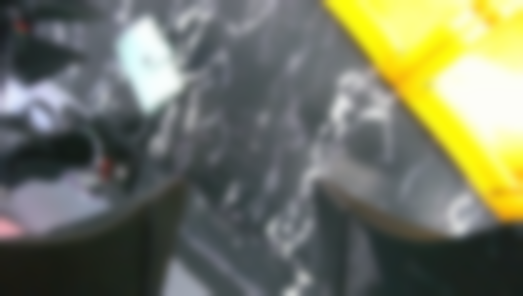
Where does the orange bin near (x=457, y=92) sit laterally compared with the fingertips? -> 16.7 cm to the right.
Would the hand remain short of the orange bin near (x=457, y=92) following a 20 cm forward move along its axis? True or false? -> False.
